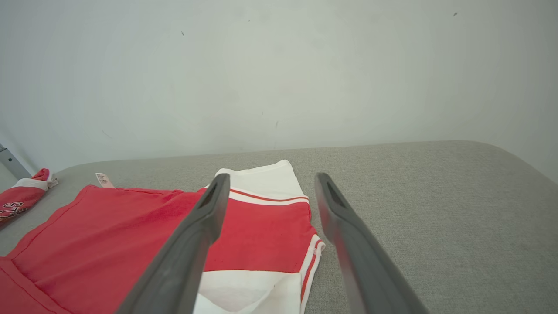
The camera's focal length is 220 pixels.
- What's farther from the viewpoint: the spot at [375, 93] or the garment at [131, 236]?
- That's the spot at [375, 93].
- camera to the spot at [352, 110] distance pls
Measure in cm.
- Depth: 50.9 cm.
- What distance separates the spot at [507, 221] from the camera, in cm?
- It's about 21.7 cm away.
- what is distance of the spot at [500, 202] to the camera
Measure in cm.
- 24.1 cm.
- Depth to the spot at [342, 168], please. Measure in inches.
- I'd say 13.3 in.
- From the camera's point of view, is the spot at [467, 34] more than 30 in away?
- Nope.
